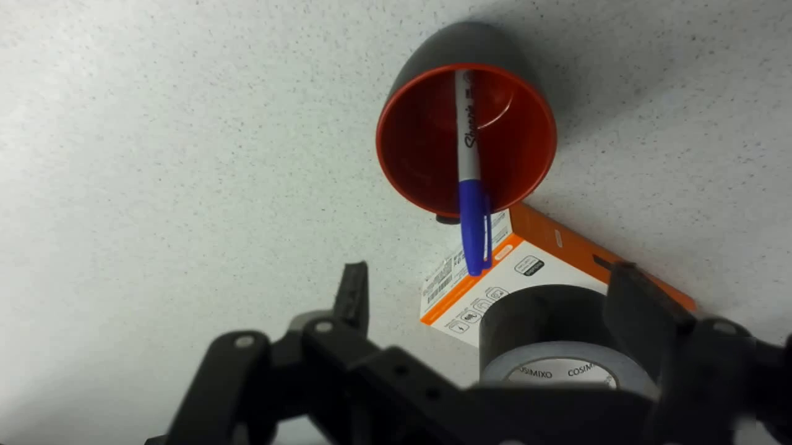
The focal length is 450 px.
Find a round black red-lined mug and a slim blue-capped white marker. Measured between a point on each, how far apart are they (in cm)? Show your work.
Round black red-lined mug: at (468, 45), depth ≈ 22.3 cm
Slim blue-capped white marker: at (474, 201), depth ≈ 24.0 cm
Difference across the image ≈ 7.6 cm
Depth difference = 24.0 - 22.3 = 1.7 cm
Distance = √(difference across the image² + depth difference²) = √(7.6² + 1.7²) = 7.8 cm
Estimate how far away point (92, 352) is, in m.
0.59
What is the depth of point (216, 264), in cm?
44.1
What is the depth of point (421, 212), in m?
0.36
